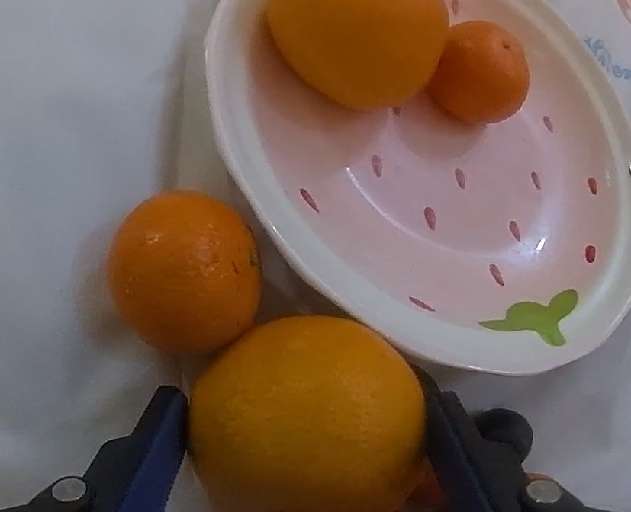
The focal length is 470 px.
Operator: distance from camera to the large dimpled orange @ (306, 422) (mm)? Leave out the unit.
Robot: 94
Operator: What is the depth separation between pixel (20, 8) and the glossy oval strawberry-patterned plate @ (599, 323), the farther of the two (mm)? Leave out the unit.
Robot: 32
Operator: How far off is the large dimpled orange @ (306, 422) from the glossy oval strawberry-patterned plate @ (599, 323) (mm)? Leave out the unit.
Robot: 123
